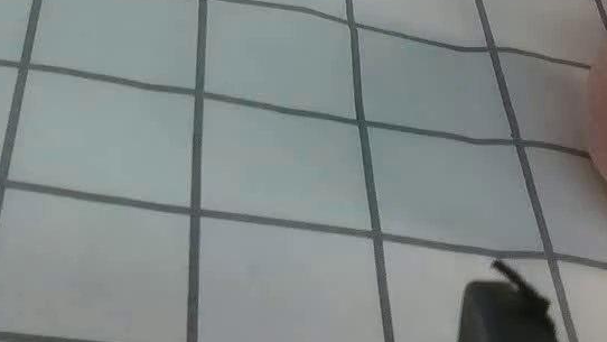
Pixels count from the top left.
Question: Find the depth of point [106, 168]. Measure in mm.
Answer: 245 millimetres

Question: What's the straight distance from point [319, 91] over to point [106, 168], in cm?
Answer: 6.7 centimetres

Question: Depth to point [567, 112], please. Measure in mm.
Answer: 301 millimetres

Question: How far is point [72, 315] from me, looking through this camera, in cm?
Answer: 21.7 centimetres

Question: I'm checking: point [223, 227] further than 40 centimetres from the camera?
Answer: no

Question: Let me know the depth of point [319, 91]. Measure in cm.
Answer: 28.1 centimetres

